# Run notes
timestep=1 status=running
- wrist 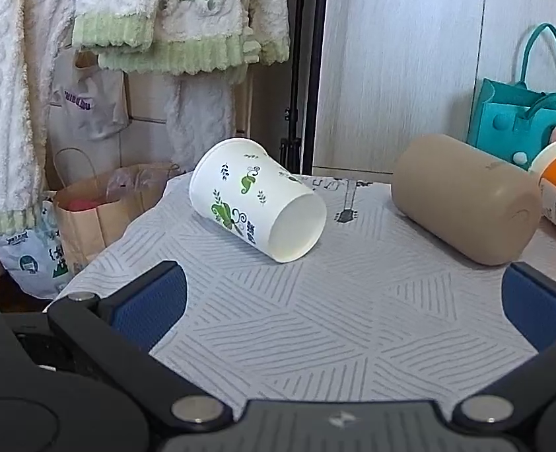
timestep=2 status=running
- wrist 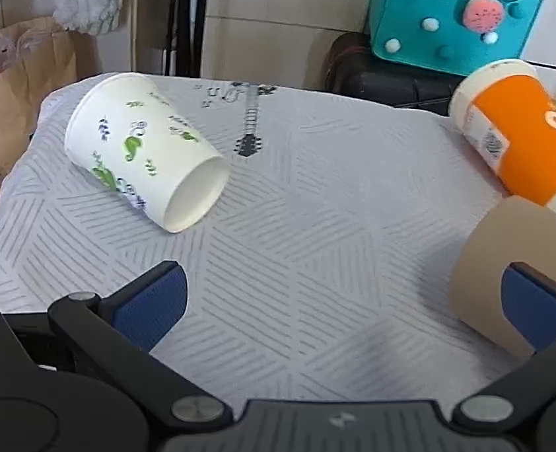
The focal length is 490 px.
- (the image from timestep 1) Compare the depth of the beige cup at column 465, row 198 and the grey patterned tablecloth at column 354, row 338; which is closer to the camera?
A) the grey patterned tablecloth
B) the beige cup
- A
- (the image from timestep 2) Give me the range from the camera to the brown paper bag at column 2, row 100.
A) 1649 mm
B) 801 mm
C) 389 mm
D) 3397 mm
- B
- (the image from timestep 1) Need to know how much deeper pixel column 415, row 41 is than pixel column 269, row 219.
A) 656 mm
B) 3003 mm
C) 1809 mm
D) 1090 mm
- A
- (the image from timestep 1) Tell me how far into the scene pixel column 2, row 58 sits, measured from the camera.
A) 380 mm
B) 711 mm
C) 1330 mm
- B
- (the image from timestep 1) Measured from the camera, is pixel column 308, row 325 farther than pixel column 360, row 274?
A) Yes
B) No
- B
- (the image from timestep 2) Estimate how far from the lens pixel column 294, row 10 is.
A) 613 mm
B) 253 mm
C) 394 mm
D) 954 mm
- D
